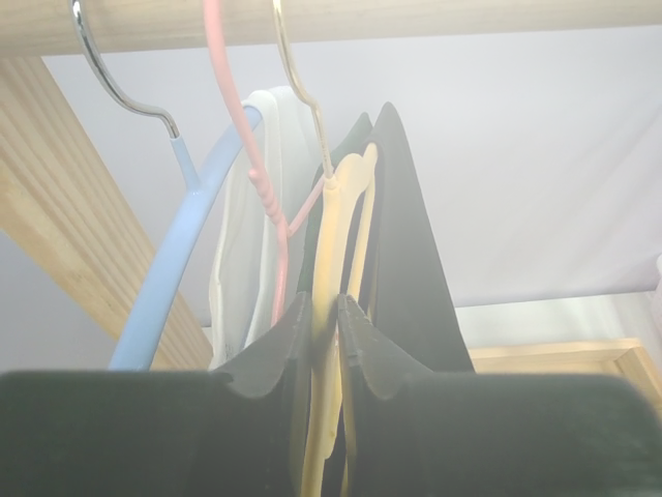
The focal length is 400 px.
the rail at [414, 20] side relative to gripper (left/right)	Right.
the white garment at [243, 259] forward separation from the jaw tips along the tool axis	2.2 inches.
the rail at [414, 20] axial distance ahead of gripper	0.9 inches.
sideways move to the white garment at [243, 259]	Left 1.8 inches.
